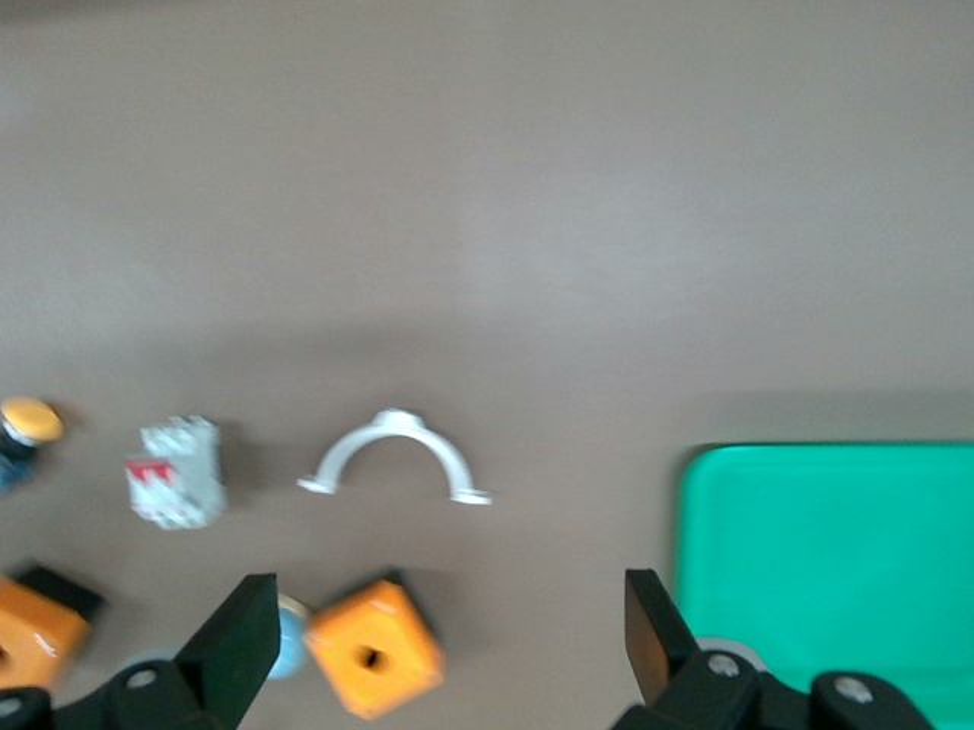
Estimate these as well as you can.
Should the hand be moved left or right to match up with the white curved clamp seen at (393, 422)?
Left.
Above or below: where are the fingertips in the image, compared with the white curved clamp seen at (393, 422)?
In the image, the fingertips are below the white curved clamp seen at (393, 422).
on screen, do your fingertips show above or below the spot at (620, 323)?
The fingertips appear below the spot at (620, 323) in the picture.
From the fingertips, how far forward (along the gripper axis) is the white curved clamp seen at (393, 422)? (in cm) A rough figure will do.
Around 33 centimetres forward.
